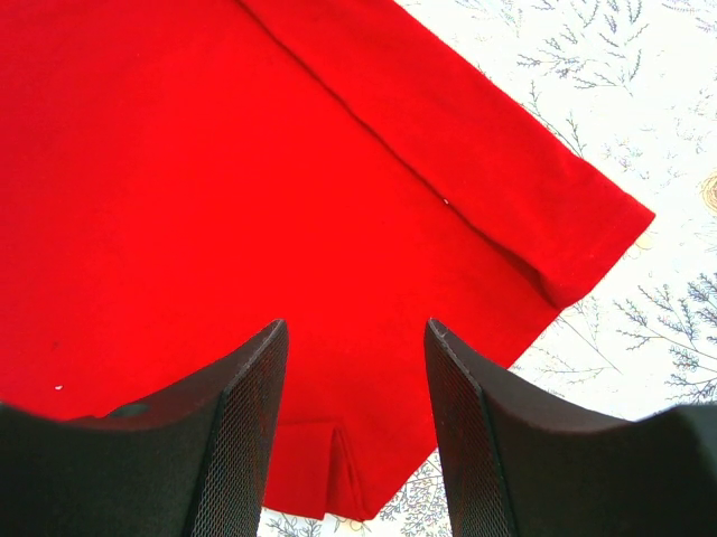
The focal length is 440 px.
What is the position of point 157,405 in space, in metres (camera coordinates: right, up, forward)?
(-0.036, -0.024, 0.078)

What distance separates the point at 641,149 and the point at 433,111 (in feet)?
0.464

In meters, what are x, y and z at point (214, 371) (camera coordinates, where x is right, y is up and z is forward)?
(-0.032, -0.022, 0.098)

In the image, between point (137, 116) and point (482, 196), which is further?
point (137, 116)

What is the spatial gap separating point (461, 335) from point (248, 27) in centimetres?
26.1

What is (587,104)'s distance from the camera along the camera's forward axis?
0.978ft

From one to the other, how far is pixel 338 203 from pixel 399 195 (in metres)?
0.039

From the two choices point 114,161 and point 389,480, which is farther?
point 114,161

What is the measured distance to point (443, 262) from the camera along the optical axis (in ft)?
0.906

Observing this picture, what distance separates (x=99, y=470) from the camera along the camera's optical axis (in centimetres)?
4.8

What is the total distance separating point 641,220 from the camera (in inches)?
10.50

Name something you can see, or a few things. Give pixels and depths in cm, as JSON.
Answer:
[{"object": "red shirt", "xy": [280, 203], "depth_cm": 28.7}]

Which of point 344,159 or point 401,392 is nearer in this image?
point 401,392

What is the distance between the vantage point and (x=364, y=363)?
0.870 feet

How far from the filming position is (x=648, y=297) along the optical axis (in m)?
0.271

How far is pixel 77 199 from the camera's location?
0.291 m

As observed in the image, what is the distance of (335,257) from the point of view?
0.278 metres

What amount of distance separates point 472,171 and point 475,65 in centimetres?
8.3
